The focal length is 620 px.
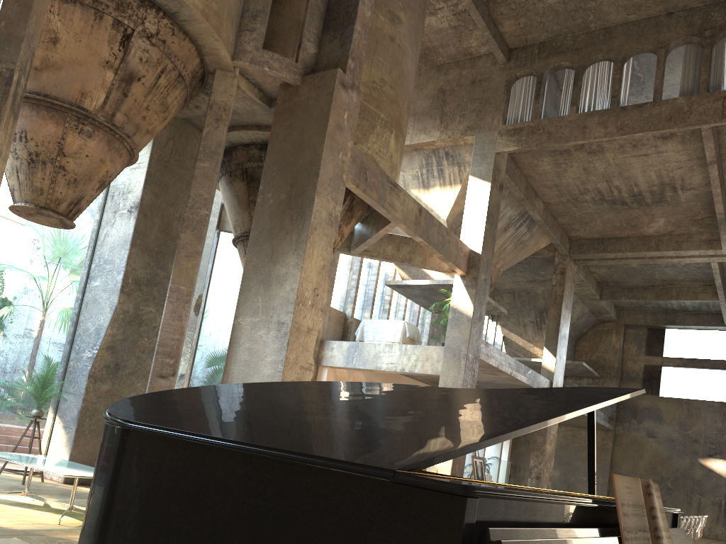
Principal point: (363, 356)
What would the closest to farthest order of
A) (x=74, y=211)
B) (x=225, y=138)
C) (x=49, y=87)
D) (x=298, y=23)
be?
(x=49, y=87)
(x=74, y=211)
(x=225, y=138)
(x=298, y=23)

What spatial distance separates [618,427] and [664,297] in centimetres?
665

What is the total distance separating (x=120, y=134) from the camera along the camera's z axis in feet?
27.3

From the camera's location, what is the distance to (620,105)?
13.9 meters

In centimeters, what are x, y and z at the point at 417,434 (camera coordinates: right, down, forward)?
(10, 14, 112)

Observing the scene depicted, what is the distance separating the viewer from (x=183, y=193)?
36.1 ft

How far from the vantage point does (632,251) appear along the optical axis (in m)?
20.0

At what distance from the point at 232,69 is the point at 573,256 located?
15.2 meters

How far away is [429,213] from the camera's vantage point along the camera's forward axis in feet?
42.6

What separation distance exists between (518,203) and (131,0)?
13.2 meters

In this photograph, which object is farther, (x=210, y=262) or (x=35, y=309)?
(x=35, y=309)

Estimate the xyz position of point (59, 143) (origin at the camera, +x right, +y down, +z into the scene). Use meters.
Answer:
(-3.86, -2.70, 7.91)

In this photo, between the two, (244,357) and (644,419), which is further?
(644,419)

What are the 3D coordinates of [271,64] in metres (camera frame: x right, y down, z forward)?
(-1.30, -4.16, 8.86)

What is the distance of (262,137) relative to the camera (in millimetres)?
10885

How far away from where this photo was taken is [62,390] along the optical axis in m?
10.3

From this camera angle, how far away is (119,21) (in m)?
7.66

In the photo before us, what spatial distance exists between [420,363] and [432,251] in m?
3.14

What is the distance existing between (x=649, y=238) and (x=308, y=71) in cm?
1454

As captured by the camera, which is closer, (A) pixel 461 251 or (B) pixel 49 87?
(B) pixel 49 87

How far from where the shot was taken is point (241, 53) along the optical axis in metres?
8.80

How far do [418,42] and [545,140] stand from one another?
12.5 ft

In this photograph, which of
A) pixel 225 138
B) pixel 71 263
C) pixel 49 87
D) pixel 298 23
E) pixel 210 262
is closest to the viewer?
pixel 49 87
